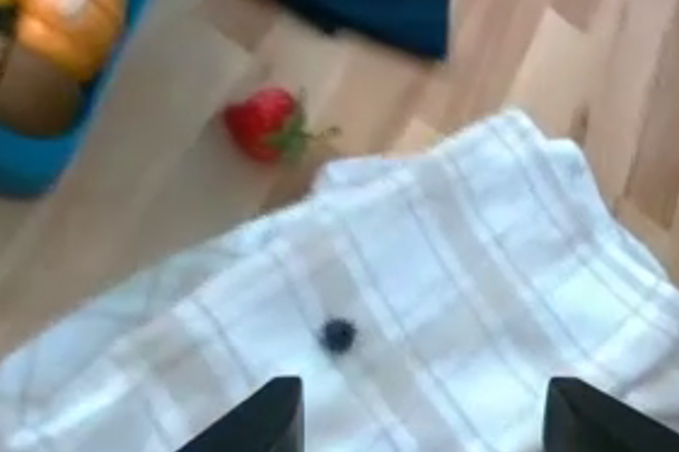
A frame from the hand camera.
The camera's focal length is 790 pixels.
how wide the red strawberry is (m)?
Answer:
about 0.034 meters
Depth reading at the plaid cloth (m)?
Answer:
about 0.385 meters
